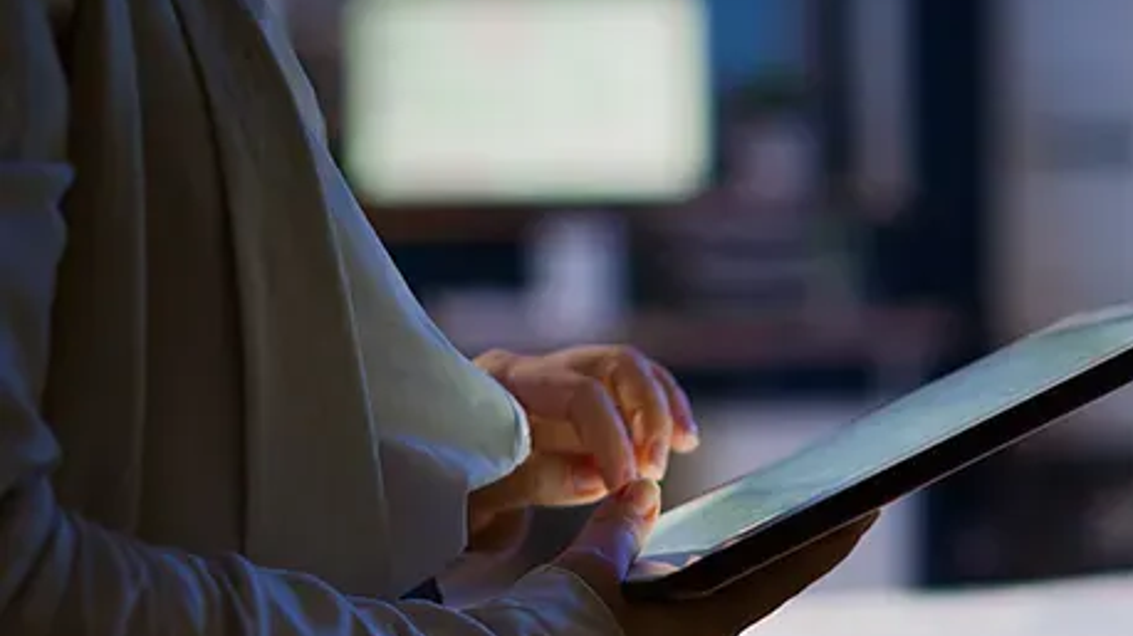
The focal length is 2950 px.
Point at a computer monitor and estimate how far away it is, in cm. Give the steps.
Pixel: (525, 90)
Edges: (347, 90), (708, 87)
Size in pixels = √((708 - 347)² + (90 - 87)²) = 361 px
True size ≈ 51.6 cm
Distance = focal length · true size / size in pixels = 2950 · 51.6 / 361 = 421.7 cm
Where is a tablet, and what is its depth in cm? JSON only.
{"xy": [941, 431], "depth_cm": 90.9}
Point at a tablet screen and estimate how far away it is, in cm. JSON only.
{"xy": [906, 426], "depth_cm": 97.4}
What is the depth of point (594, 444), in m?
1.081
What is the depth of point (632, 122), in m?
4.255
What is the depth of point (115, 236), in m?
0.831
